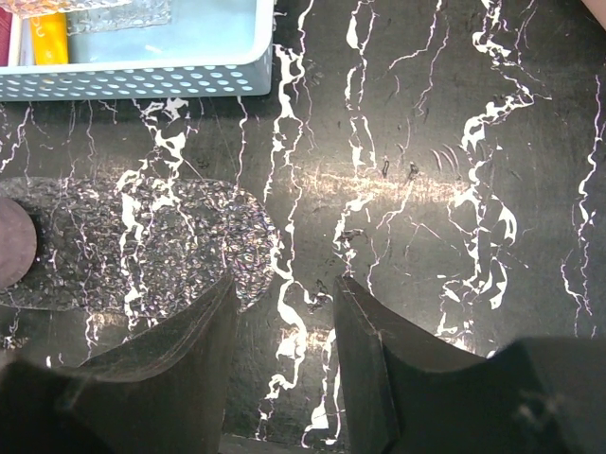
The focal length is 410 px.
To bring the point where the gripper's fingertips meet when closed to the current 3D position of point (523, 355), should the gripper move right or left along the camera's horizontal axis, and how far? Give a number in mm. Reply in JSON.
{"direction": "right", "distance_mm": 31}

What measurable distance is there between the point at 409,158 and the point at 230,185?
0.483 ft

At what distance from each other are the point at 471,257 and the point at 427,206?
0.169 ft

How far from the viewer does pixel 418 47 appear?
331 millimetres

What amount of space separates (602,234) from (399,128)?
6.74 inches

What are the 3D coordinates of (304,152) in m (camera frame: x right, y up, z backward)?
(0.001, 0.061, -0.338)

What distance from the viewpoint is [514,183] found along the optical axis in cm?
31.9

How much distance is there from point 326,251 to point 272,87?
14.3cm

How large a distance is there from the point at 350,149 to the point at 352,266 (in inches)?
3.69

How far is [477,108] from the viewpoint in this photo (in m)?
0.33

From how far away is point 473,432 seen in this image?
4.3 centimetres

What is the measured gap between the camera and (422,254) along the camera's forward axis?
325mm

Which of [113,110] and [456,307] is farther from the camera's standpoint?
[113,110]

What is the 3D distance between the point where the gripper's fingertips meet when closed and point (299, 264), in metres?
0.19

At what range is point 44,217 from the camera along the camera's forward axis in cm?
36.1

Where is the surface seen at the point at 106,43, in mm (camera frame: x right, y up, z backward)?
(-174, 163, -357)

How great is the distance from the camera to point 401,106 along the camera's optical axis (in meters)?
0.33

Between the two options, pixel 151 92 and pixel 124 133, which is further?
pixel 124 133

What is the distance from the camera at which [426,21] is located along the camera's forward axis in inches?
13.04

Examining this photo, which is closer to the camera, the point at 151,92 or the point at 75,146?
the point at 151,92

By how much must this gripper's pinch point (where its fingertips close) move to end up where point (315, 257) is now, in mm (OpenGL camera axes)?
(23, -6, -185)

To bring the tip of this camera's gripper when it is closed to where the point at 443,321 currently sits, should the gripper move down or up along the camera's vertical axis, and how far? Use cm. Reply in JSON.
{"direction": "down", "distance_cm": 5.4}

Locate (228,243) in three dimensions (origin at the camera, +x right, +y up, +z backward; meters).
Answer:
(-0.062, -0.014, -0.342)

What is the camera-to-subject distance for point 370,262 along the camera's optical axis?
12.95 inches

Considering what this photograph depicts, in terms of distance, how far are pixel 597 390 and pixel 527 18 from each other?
37.2 cm
